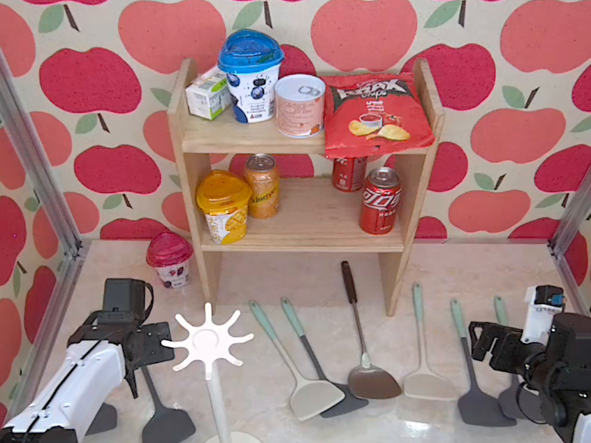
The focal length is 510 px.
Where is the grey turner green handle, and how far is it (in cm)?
(479, 411), 92.5 cm
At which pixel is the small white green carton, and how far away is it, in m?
(209, 96), 0.784 m
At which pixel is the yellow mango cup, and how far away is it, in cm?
(223, 195), 86.6 cm
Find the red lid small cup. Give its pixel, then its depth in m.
(170, 252), 1.086 m
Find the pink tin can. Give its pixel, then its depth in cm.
(298, 98), 74.5 cm
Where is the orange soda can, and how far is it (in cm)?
(261, 169), 90.3 cm
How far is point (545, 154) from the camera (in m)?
1.09
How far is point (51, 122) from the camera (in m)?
1.02
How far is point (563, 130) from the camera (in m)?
1.04
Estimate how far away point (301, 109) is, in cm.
74.6
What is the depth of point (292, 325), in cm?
108.2
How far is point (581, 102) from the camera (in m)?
1.00
